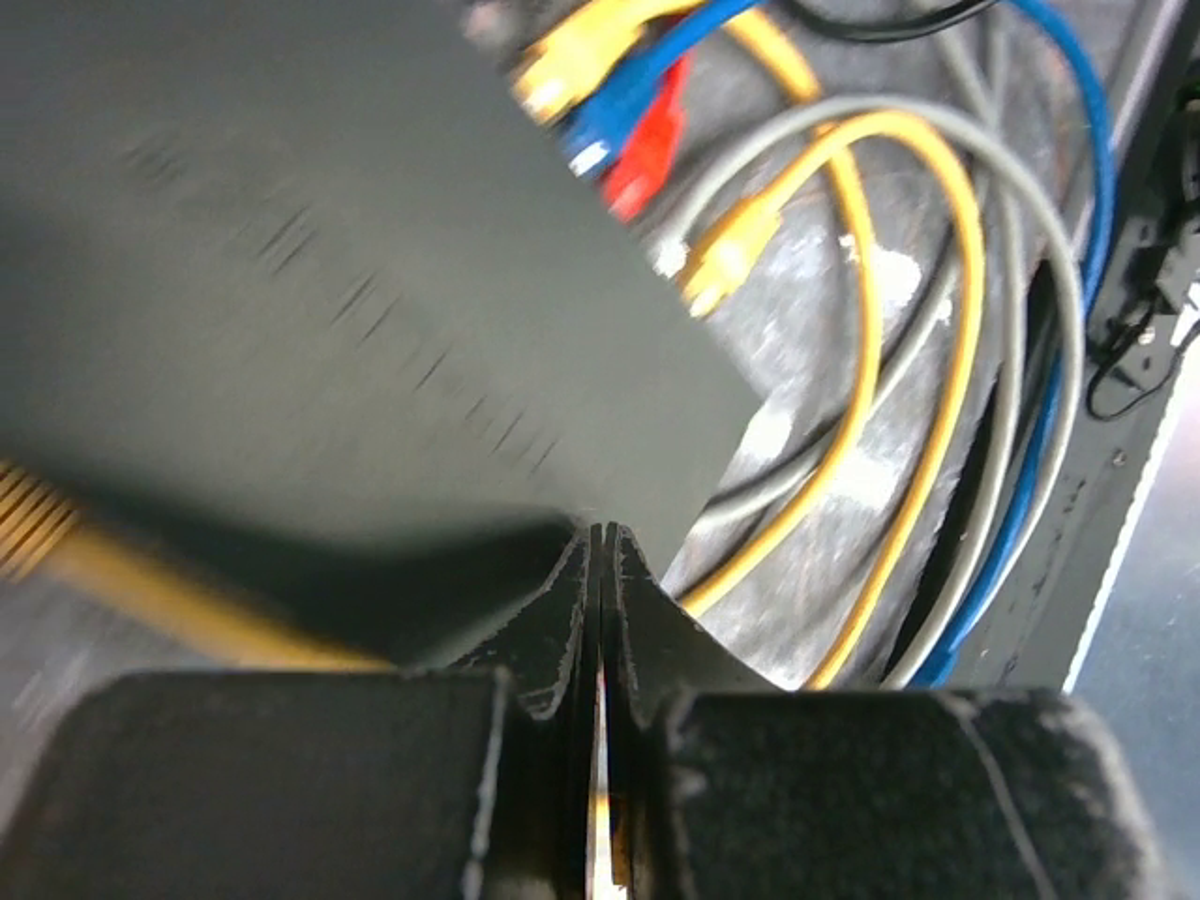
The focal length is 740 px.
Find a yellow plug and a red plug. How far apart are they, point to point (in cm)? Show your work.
Yellow plug: pixel (719, 267), depth ≈ 16.9 cm
Red plug: pixel (640, 173), depth ≈ 15.8 cm
Offset in the image plane ≈ 2.5 cm
Depth offset = 16.9 - 15.8 = 1.1 cm
Total distance = √(offset in the image plane² + depth offset²) = √(2.5² + 1.1²) = 2.7 cm
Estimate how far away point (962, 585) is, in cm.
26.3
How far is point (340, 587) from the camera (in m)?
0.12
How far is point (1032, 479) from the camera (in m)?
0.29
